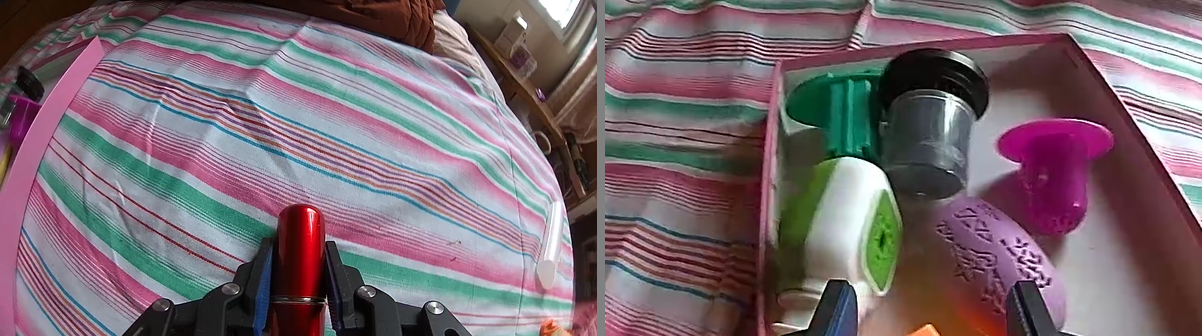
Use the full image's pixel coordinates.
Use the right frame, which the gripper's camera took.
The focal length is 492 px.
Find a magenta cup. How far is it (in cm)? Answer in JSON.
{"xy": [1053, 172], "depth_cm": 21.6}
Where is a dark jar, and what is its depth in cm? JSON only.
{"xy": [930, 132], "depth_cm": 21.8}
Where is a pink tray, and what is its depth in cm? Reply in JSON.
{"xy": [1130, 236], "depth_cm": 22.6}
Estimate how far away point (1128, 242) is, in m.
0.224
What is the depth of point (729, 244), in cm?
22.3
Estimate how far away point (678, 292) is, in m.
0.204
